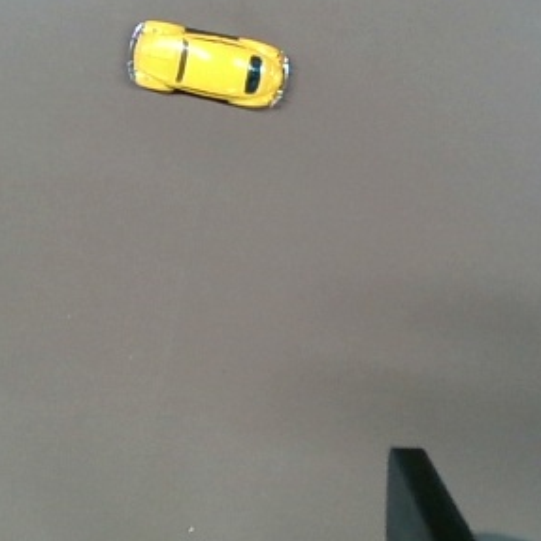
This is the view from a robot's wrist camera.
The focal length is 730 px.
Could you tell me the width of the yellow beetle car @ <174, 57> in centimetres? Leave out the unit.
4.1
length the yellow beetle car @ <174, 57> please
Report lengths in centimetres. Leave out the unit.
11.3
